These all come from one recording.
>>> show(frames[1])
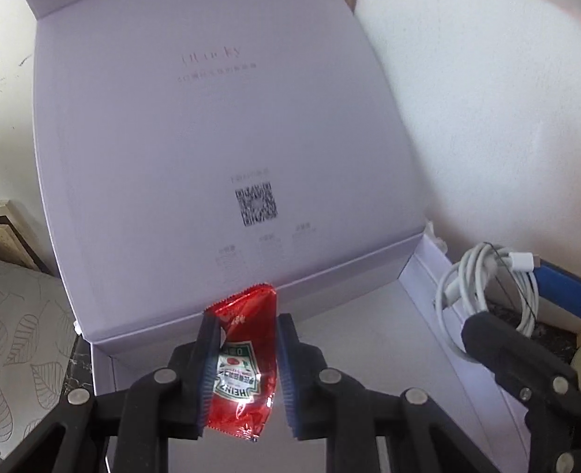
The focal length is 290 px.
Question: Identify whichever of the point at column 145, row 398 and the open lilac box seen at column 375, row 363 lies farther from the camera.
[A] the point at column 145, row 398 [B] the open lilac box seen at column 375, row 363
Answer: B

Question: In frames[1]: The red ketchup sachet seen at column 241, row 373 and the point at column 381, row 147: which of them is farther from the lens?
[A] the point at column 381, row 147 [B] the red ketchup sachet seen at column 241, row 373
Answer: A

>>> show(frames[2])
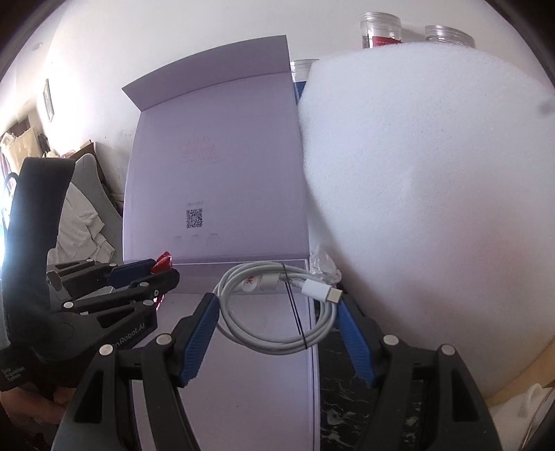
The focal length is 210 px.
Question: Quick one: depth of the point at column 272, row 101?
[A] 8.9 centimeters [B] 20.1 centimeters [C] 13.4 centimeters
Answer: B

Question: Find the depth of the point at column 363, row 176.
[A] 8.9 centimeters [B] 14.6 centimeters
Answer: B

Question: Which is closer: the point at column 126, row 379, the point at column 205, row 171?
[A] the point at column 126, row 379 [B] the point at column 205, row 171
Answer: A

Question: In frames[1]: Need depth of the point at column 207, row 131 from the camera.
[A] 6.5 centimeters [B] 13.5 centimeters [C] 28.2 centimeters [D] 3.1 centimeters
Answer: B

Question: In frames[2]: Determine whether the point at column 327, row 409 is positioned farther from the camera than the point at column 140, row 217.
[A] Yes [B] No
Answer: B

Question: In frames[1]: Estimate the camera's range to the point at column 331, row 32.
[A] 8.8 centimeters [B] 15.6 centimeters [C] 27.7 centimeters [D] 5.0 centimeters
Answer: B

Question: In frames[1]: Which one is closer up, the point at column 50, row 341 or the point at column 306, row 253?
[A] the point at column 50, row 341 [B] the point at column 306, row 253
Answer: B

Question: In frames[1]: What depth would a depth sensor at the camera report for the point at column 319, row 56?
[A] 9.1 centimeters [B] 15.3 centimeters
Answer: B

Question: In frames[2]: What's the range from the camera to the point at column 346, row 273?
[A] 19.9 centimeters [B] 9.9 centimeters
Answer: A

